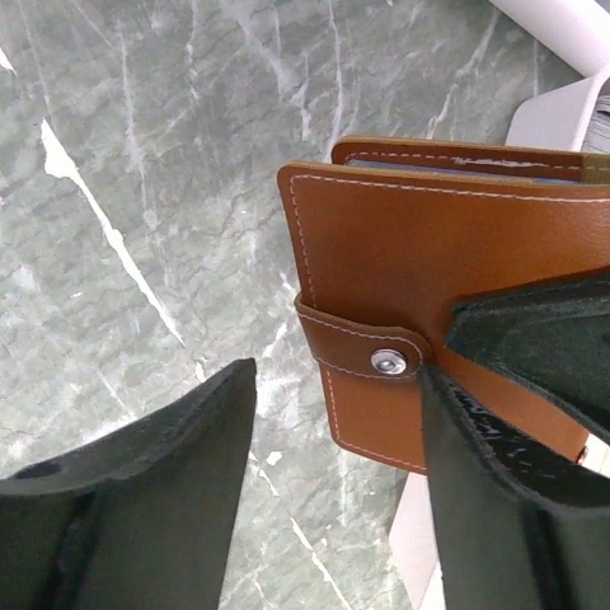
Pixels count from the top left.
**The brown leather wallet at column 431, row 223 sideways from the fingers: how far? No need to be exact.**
Right 2 centimetres.

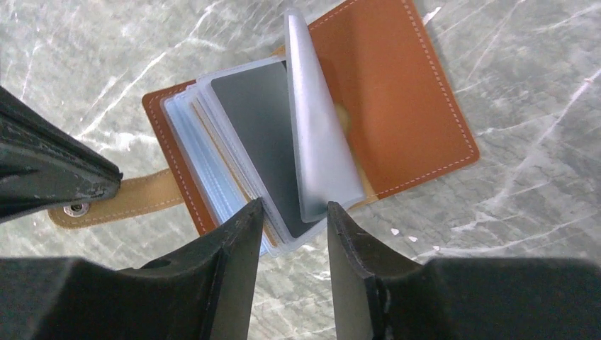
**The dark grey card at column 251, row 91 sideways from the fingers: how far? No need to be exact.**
Left 2 centimetres.

